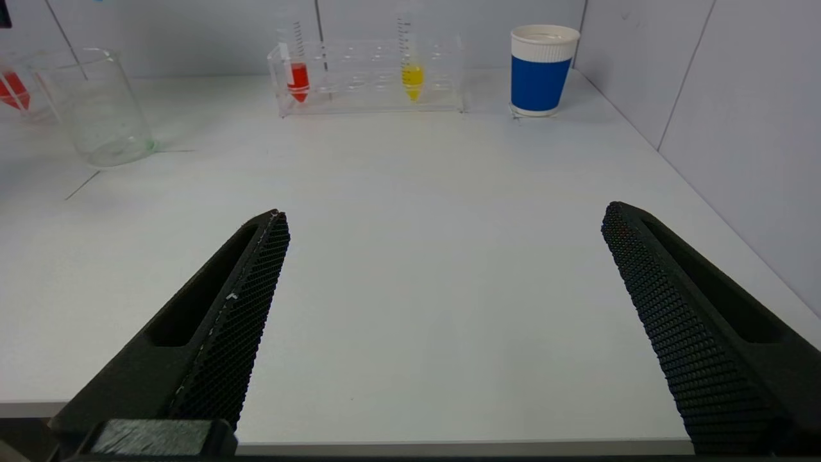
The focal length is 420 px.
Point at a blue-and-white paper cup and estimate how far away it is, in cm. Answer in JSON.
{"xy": [542, 43], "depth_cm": 44.4}
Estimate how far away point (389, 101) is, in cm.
53.9
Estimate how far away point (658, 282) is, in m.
0.094
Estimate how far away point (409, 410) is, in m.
0.220
